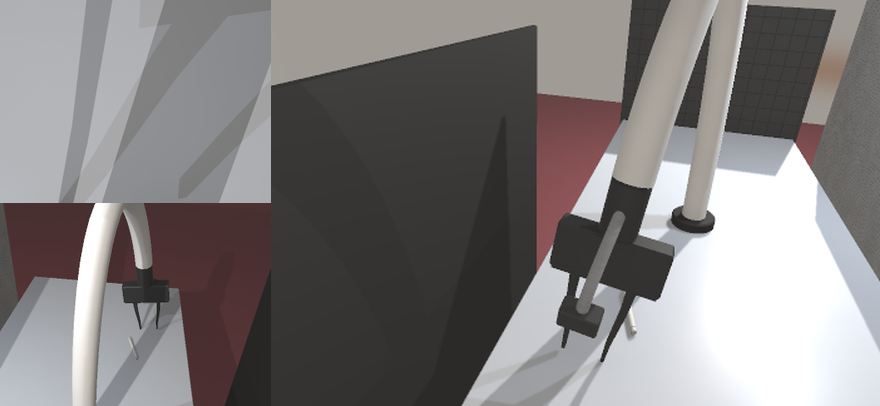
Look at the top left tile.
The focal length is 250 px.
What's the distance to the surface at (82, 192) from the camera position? The depth is 12.5 cm.
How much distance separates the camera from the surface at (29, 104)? Estimated at 11.7 cm.
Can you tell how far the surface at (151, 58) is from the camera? About 12.3 cm.
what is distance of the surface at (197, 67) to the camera Estimated at 12.7 cm.
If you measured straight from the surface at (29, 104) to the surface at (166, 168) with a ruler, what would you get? Approximately 7.5 cm.
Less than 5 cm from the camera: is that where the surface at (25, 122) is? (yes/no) No
